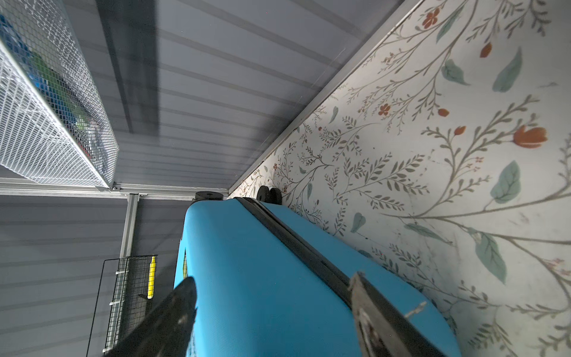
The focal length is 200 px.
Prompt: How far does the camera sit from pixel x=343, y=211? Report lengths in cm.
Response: Looks like 30.0 cm.

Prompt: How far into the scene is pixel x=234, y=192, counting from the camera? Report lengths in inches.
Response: It's roughly 32.4 in from the lens.

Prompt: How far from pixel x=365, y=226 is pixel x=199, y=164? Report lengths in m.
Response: 0.568 m

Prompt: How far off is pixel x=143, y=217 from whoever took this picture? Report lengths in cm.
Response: Roughly 81.0 cm from the viewpoint.

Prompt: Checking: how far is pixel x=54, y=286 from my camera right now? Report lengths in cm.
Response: 64.1 cm from the camera.

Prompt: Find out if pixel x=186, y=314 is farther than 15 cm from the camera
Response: nope

